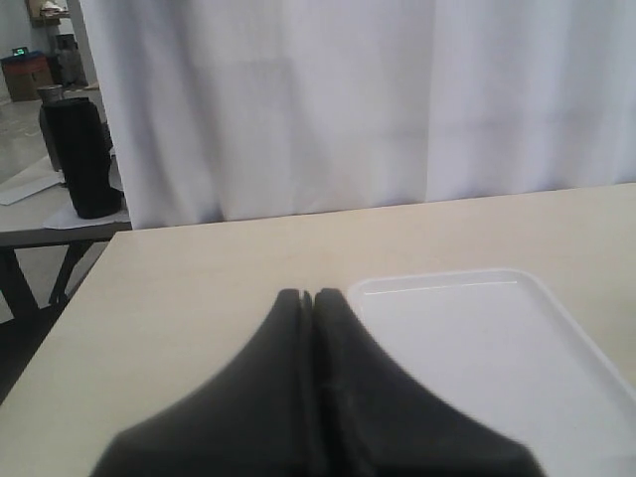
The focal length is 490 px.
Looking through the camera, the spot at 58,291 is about 1037mm away.
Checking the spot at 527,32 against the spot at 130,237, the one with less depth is the spot at 527,32.
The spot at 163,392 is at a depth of 427mm.
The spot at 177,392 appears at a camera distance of 425mm.
